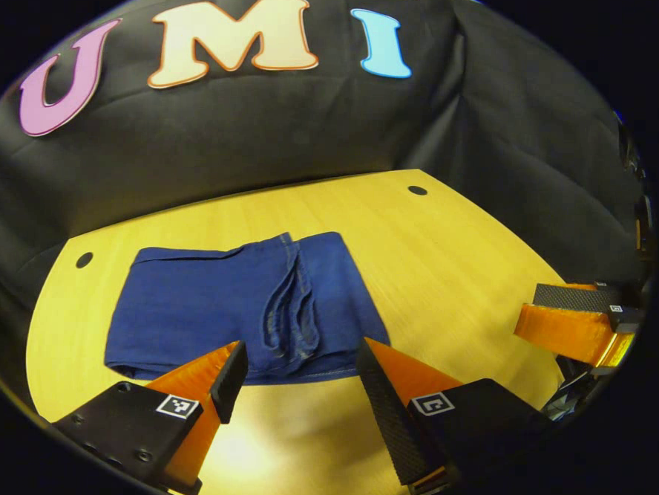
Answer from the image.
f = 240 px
Q: Say the depth of the surface at 287,204. Measure in inches. Tell me briefly.
A: Somewhere near 17.9 inches.
Q: How far are the surface at 287,204 and the black cloth wall located at 242,149 from each other (inches)? Tell me briefly.
A: approx 6.2 inches
Q: Could you check which is nearer to the camera, the black cloth wall located at 242,149 or the surface at 374,152? Tell me briefly.
A: The closer one is the black cloth wall located at 242,149.
Q: Range to the surface at 155,112 (inches)? Tell me briefly.
A: Depth: 10.7 inches.
Q: Taking depth into account, what's the distance between the surface at 177,372 and the surface at 155,112 (inches)? Tell me briefly.
A: They're about 18.1 inches apart.
Q: The surface at 264,195 is less than 34 inches from camera, true?
A: Yes
Q: Range to the surface at 234,388 (inches)? Tell me briefly.
A: I'd say 4.0 inches.
Q: What's the z-distance of the surface at 165,144 from the camera (inches)? Tell me briefly.
A: 13.0 inches or so.
